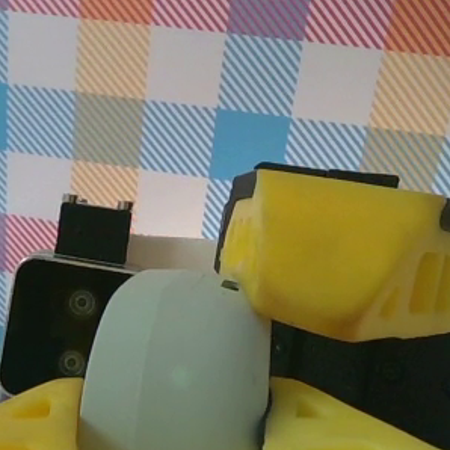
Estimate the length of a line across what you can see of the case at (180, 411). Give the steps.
Real size ≈ 2.5 cm
Endpoints: (80, 408), (262, 415)
Apparent size = √((262 − 80)² + (415 − 408)²) = 182 px
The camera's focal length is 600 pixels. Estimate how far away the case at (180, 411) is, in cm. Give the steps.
Depth = focal length × real size / apparent size = 600 × 2.5 / 182 = 8.2 cm
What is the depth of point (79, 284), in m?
0.172
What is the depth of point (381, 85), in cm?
66.7
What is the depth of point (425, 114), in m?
0.668
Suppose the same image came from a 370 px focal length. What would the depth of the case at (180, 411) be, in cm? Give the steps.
Depth = focal length × real size / apparent size = 370 × 2.5 / 182 = 5.1 cm
